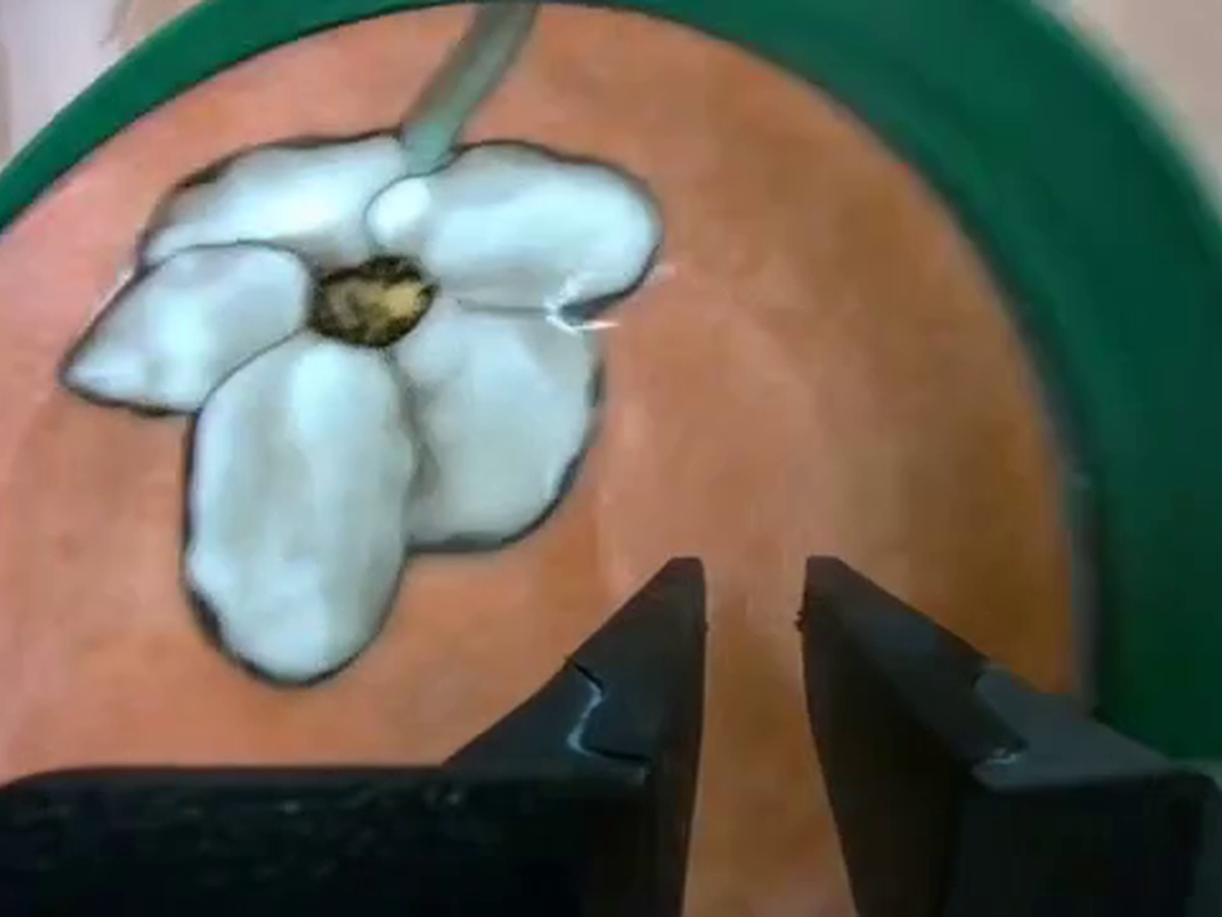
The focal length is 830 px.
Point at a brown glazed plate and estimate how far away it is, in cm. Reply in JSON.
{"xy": [821, 424], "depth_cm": 14.4}
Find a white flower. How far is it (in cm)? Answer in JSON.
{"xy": [339, 306], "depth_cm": 16.2}
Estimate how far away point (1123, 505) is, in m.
0.127
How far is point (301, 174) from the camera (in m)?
0.173
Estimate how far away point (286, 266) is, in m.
0.166
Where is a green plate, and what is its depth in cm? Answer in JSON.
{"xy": [963, 75], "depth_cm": 15.0}
